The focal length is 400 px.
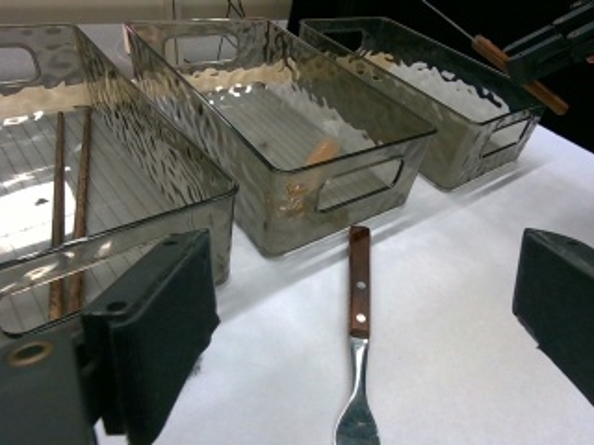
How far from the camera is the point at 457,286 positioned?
0.291 metres

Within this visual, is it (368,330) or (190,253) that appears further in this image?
(368,330)

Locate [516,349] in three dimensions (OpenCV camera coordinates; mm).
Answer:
(147, 85, 255)

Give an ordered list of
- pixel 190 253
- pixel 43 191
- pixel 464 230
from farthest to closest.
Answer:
pixel 464 230
pixel 43 191
pixel 190 253

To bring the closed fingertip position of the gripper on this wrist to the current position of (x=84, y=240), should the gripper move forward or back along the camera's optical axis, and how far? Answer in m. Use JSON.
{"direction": "forward", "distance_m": 0.066}

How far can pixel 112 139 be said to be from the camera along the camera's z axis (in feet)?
1.200

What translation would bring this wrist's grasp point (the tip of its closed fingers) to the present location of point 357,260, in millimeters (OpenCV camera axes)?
(24, 20, 176)

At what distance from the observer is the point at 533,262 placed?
0.285 ft

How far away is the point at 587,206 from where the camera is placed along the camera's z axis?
40.0 centimetres

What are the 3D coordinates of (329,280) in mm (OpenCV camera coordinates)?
(23, 41, 281)

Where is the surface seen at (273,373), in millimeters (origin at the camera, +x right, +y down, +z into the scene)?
(-12, 84, 226)

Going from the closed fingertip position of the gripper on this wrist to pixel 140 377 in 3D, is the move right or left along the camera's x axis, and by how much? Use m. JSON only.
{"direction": "left", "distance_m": 0.046}

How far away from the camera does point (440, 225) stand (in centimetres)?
34.4

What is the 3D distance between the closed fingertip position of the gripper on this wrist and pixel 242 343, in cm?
14.9

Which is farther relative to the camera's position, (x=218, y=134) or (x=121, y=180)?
(x=121, y=180)

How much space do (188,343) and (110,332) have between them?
0.076ft

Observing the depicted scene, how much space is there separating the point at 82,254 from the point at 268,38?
35.9 cm

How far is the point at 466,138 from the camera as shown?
343mm

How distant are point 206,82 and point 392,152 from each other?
264mm

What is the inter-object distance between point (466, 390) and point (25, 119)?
0.412 meters

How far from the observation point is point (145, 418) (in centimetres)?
7.1

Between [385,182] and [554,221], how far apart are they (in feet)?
0.563

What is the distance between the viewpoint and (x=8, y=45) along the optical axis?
0.346 m

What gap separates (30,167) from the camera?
32.6cm

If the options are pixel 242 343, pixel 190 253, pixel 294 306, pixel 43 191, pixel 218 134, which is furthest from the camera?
pixel 43 191

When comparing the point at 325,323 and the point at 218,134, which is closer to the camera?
the point at 325,323

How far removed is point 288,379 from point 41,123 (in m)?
0.316
